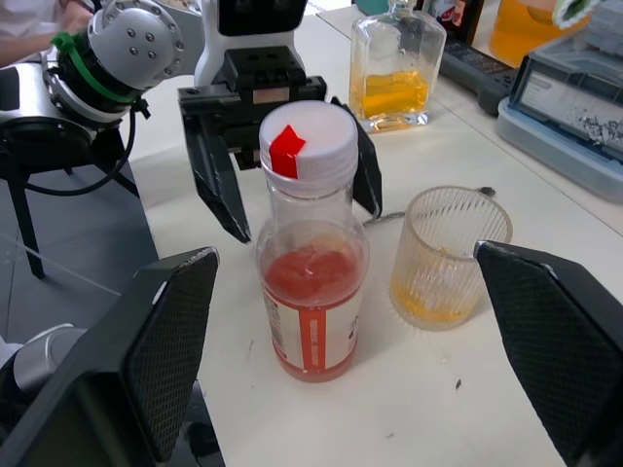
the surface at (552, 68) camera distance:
0.393m
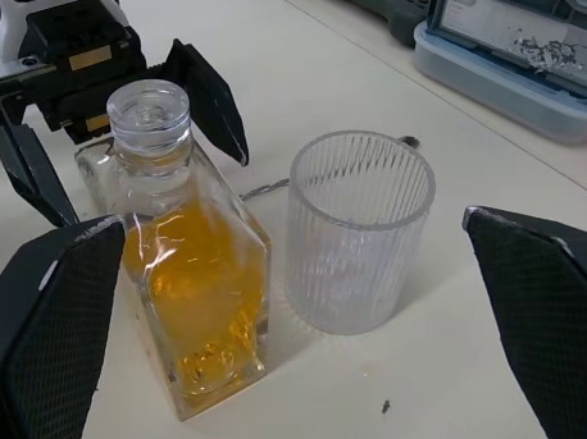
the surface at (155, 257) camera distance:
0.182m
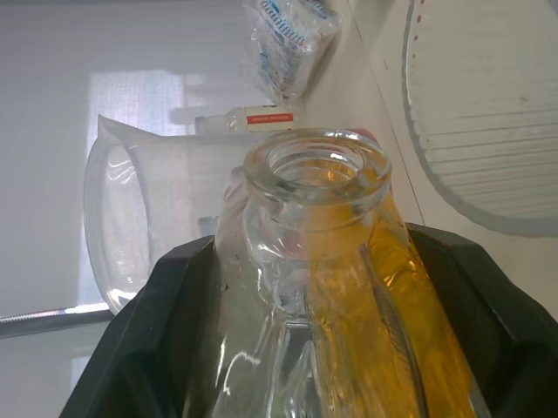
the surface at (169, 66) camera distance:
0.842m
